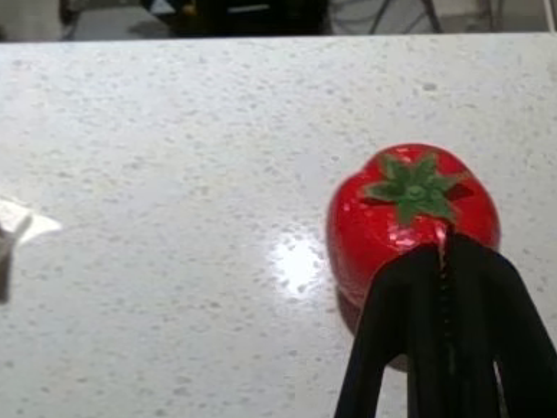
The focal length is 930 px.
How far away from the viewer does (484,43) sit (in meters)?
0.535

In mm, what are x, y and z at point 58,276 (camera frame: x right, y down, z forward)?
(-107, 34, 464)

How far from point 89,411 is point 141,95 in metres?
0.192

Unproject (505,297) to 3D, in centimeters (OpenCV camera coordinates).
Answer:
(2.8, 1.1, 11.0)

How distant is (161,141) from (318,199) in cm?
9.4

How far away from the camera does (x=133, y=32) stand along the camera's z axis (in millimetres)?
1488

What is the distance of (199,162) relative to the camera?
0.500m

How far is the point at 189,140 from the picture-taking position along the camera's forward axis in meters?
0.511

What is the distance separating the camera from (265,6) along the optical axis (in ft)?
4.384

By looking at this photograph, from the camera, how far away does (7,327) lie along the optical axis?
0.450 meters

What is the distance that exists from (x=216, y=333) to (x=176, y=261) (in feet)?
0.154

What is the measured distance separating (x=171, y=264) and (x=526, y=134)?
198 millimetres

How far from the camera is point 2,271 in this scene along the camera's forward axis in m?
0.469

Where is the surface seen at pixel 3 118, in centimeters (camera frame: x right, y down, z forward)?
(-14.9, -4.7, 53.1)

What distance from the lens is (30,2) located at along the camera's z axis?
193.7 cm

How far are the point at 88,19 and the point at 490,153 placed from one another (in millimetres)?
1138

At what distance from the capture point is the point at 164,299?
450 millimetres
